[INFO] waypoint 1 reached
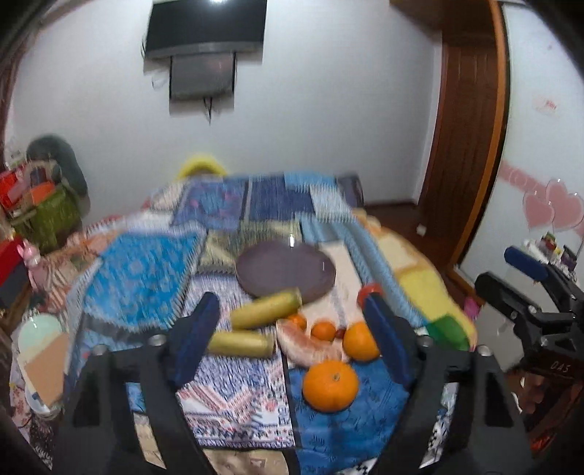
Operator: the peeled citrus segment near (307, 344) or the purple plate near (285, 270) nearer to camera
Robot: The peeled citrus segment.
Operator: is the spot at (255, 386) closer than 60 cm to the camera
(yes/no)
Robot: Yes.
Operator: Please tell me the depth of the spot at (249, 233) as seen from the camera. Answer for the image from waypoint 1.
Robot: 56 cm.
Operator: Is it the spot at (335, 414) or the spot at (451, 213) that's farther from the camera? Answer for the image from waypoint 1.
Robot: The spot at (451, 213).
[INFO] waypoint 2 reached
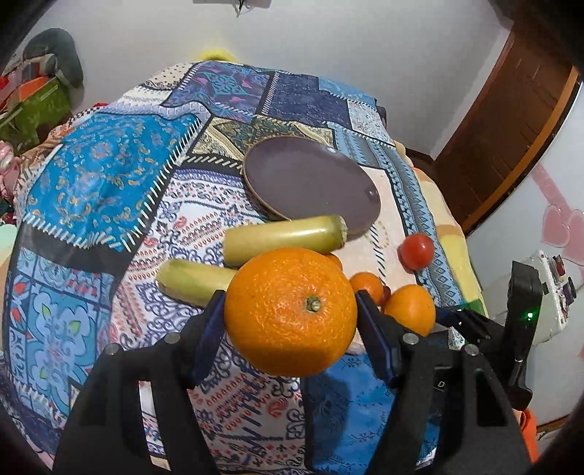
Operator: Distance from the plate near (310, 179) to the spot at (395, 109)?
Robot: 165 cm.
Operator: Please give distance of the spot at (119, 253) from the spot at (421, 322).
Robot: 30 cm.
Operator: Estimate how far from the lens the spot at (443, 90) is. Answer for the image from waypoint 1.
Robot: 146 cm.
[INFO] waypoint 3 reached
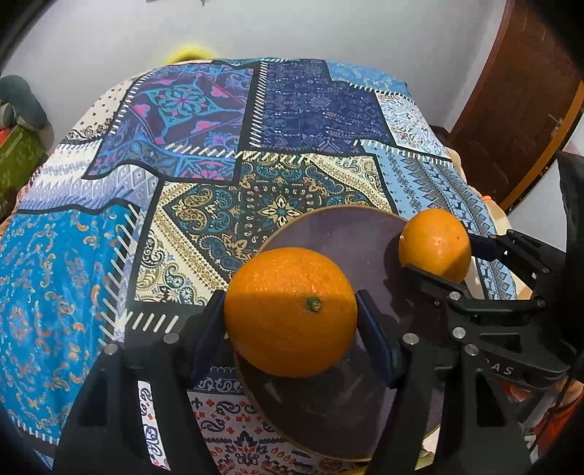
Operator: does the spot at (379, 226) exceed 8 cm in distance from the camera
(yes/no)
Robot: Yes.
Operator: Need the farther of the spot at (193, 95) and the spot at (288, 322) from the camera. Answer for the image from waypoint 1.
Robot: The spot at (193, 95).
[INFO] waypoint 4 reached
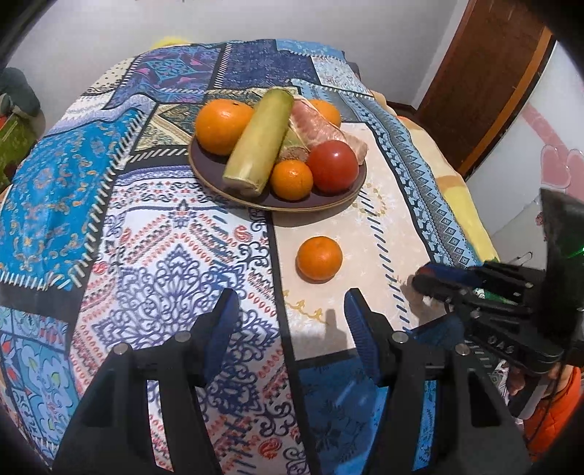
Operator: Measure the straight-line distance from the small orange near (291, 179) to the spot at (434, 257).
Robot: 17 cm.
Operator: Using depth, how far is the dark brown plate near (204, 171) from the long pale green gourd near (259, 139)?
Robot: 6 cm.
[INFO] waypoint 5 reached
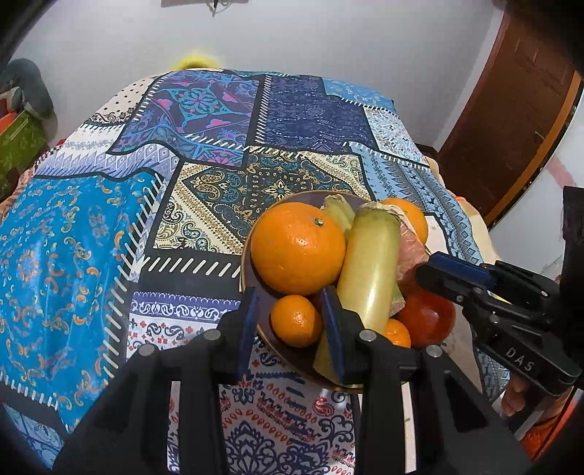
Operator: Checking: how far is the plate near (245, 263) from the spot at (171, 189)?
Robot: 12 cm.
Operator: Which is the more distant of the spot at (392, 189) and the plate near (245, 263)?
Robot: The spot at (392, 189).
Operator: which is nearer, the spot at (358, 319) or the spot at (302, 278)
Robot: The spot at (358, 319).
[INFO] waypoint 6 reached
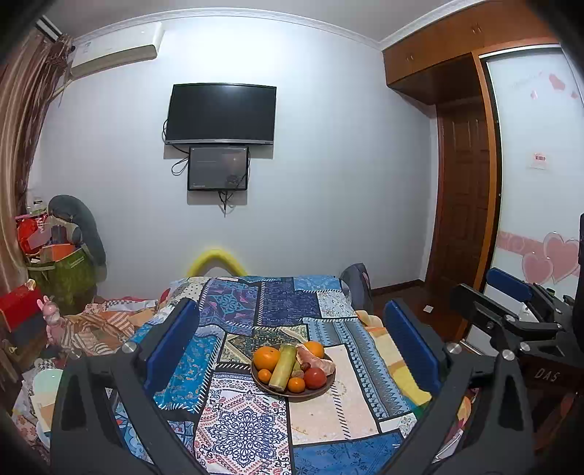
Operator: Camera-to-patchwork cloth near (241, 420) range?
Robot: 31 cm.
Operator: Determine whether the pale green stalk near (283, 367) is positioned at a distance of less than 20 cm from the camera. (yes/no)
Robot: No.
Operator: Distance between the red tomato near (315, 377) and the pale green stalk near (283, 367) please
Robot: 7 cm.
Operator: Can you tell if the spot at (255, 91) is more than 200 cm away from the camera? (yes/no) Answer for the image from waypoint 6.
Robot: No.
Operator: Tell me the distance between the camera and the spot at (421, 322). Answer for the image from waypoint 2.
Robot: 18 cm.
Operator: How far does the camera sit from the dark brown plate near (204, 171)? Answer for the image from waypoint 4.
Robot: 19 cm.
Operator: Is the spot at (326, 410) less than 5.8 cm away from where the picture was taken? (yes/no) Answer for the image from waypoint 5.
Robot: No.
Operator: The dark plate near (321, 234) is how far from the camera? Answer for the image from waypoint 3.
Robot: 17 cm.
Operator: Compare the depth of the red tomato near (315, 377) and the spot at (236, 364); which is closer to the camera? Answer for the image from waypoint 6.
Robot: The red tomato near (315, 377).
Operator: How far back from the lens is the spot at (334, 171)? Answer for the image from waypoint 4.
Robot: 19 cm.
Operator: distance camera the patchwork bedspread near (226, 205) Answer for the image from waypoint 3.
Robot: 19 cm.
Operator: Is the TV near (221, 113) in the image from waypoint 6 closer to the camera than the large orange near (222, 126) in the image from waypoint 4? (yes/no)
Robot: No.
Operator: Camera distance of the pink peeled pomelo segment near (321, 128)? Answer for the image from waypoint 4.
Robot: 22 cm.
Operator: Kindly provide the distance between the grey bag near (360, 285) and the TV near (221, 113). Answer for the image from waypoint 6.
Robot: 158 cm.
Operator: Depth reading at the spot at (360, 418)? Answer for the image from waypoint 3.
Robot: 11 cm.
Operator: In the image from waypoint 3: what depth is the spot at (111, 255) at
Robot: 13 cm.
